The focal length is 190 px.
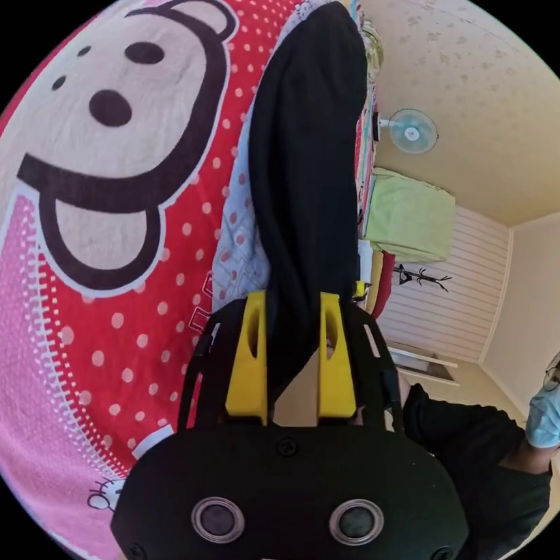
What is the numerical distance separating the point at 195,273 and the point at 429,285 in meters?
3.051

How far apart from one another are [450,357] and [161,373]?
11.985 feet

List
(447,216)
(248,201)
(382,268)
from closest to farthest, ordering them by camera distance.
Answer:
(248,201), (382,268), (447,216)

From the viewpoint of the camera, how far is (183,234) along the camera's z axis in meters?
0.111

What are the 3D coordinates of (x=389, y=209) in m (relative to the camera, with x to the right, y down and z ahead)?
(1.348, -0.917, 2.075)

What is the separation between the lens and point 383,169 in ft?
6.481

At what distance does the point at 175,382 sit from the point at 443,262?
3131 mm

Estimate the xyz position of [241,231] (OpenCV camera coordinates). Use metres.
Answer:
(-0.032, -0.040, 0.156)

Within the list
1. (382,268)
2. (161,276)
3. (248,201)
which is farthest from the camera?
(382,268)

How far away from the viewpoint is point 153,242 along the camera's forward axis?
0.310ft

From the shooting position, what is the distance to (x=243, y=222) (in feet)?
0.510

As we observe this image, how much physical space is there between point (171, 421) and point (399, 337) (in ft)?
10.452

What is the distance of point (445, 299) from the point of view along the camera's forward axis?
2154mm

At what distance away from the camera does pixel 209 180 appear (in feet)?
0.383

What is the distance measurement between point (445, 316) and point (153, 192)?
3340 millimetres

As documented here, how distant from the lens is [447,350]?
2.186 metres

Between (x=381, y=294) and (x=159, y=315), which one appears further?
(x=381, y=294)

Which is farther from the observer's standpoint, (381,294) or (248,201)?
(381,294)

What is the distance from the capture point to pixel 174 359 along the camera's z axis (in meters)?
0.114

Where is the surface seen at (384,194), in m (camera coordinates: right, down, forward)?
(1.277, -1.106, 2.060)

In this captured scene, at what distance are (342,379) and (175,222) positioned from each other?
120 mm

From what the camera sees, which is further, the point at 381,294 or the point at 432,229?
the point at 432,229

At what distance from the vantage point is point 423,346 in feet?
7.765
